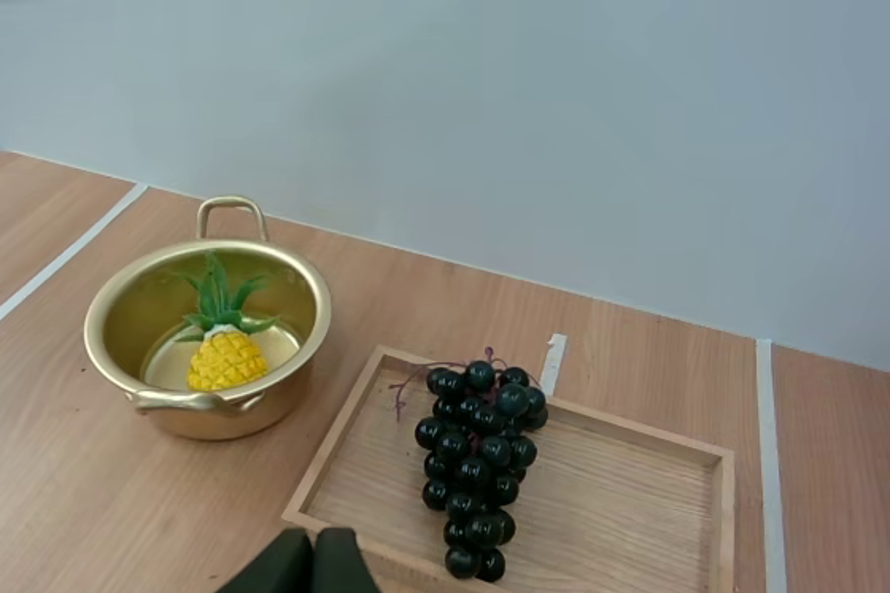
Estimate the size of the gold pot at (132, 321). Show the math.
Physical size ≈ 16.0 cm
Edge pixels: (148, 256), (290, 409)
Size in the image = √((290 − 148)² + (409 − 256)²) = 209 px
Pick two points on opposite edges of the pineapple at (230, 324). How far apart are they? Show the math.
Physical size ≈ 6.7 cm
Edge pixels: (186, 321), (268, 327)
Size in the image = √((268 − 186)² + (327 − 321)²) = 82 px
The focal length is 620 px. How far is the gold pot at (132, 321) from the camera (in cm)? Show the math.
Distance from the camera = focal length × physical size ÷ size in the image = 620 × 16.0 ÷ 209 = 47.5 cm
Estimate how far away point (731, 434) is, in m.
0.454
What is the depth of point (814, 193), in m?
0.423
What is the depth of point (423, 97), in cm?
47.3
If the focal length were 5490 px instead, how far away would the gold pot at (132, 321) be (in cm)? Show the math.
Distance from the camera = focal length × physical size ÷ size in the image = 5490 × 16.0 ÷ 209 = 420.3 cm
